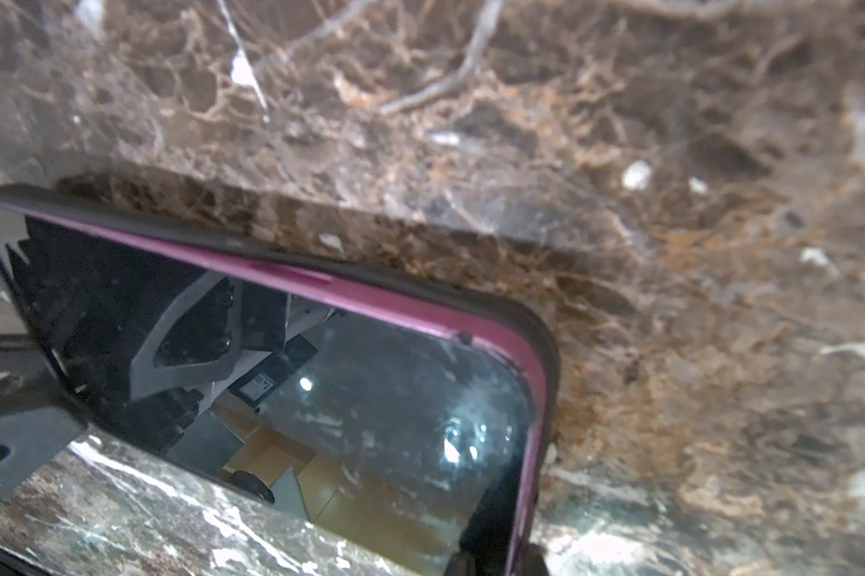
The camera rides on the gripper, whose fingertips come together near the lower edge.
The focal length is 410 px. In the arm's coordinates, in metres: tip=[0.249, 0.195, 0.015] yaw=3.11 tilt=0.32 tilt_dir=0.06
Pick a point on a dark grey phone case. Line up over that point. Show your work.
Dark grey phone case: pixel (539, 338)
Spot straight below the gripper: (492, 562)
Offset right in the picture: about 0.006 m
Offset up in the picture: about 0.051 m
Picture right, in the arm's axes = (cos(yaw), sin(yaw)) = (cos(3.11), sin(3.11)) = (-1.000, 0.032)
Picture up, in the arm's axes = (-sin(yaw), cos(yaw)) = (-0.032, -1.000)
Move = offset right * picture right + offset up * picture up = 0.006 * (-1.000, 0.032) + 0.051 * (-0.032, -1.000) = (-0.008, -0.051) m
Target = tip + move = (0.249, 0.195) + (-0.008, -0.051) = (0.241, 0.144) m
Length of the move = sqrt((-0.008)^2 + (-0.051)^2) = 0.052 m
Lined up before the move (within 0.02 m)? 0.052 >= 0.02, so no
